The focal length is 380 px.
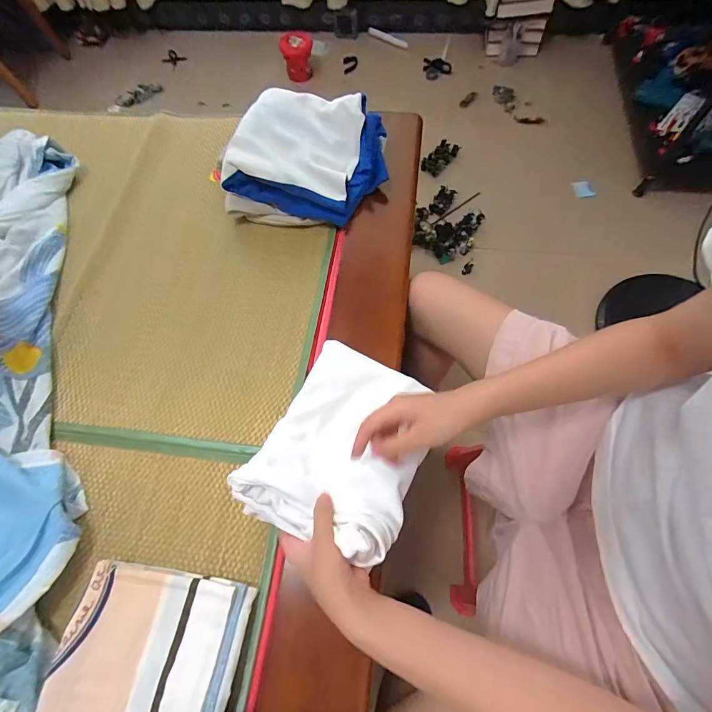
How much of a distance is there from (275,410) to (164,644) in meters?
0.30

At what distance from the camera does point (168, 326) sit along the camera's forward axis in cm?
65.8

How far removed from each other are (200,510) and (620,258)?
1319 millimetres

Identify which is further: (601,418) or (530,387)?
(601,418)

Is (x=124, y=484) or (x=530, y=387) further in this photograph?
(x=124, y=484)

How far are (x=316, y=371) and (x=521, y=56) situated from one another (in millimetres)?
1767

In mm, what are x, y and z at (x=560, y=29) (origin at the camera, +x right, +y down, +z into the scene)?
(797, -1274, 1474)

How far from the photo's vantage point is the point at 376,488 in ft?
1.36

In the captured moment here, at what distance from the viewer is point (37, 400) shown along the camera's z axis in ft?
1.90

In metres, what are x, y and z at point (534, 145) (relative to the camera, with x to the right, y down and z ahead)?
(0.633, -0.744, 1.339)

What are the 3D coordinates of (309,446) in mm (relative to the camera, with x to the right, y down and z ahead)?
(-54, 105, 442)

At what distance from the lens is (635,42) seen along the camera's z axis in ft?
4.41

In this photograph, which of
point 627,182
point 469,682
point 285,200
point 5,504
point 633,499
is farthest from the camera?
point 627,182

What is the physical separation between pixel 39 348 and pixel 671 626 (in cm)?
88.1

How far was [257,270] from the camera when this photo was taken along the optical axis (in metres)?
0.70

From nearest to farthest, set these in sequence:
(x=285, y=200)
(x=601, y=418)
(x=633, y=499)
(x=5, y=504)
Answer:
(x=633, y=499) < (x=601, y=418) < (x=5, y=504) < (x=285, y=200)

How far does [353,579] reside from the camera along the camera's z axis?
0.36 m

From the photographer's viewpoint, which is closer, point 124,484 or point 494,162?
point 124,484

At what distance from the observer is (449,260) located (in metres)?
1.20

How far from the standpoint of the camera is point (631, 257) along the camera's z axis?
1167mm

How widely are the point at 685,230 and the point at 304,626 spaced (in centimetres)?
147.3

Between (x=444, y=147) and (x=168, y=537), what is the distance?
1.40 m

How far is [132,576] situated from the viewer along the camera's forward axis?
45.8 cm
